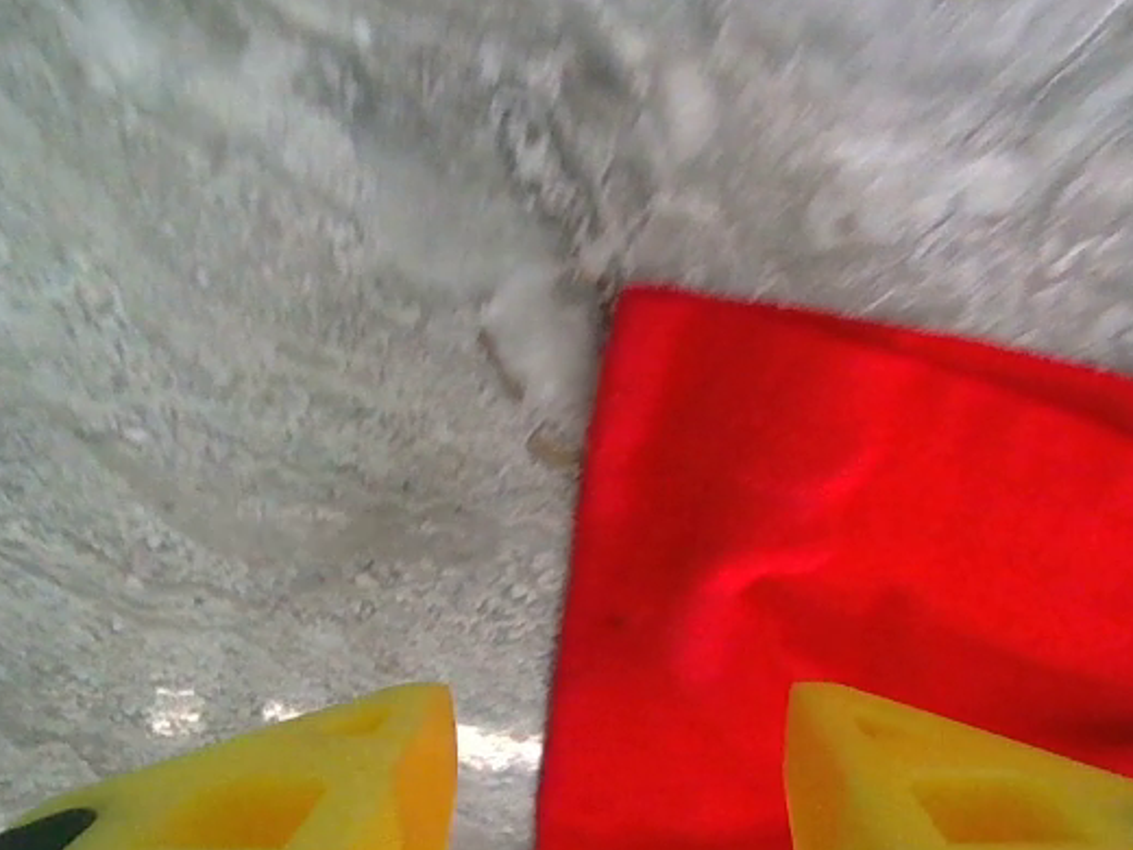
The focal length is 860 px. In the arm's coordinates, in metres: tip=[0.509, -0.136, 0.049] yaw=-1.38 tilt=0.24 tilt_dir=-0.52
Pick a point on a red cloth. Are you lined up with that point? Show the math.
Red cloth: at (1036, 550)
Where the gripper would land: (590, 613)
Error right in the image ≈ 0.066 m
Error up in the image ≈ 0.006 m
Image right, in the arm's axes = (cos(yaw), sin(yaw)) = (cos(-1.38), sin(-1.38)) = (0.190, -0.982)
Image up, in the arm's axes = (-sin(yaw), cos(yaw)) = (0.982, 0.190)
Move = error right × image right + error up × image up = 0.066 × (0.190, -0.982) + 0.006 × (0.982, 0.190) = (0.018, -0.064) m
Goal = tip + move = (0.509, -0.136) + (0.018, -0.064) = (0.527, -0.200) m
Distance to move = √(0.018² + (-0.064)²) = 0.066 m
Lined up (within 0.02 m)? 0.066 ≥ 0.02, so no
